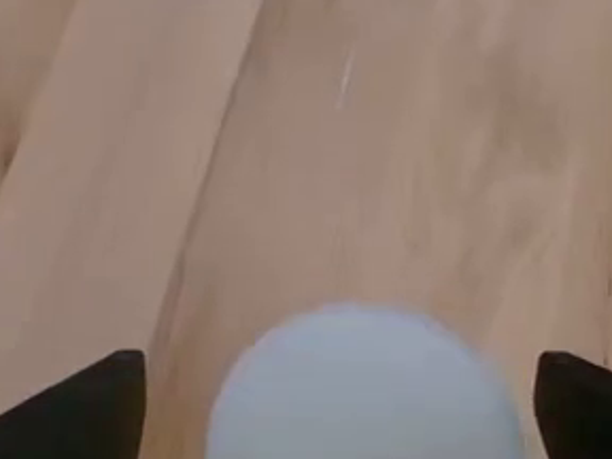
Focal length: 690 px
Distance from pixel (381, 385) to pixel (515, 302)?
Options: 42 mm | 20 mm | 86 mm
86 mm
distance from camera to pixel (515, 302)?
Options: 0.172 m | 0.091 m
0.172 m
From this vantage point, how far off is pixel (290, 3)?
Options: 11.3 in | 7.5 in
7.5 in
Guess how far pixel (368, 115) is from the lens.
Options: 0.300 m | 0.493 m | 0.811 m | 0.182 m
0.182 m
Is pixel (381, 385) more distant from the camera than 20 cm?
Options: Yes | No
No
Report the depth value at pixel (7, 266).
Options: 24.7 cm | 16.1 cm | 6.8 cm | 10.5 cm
16.1 cm
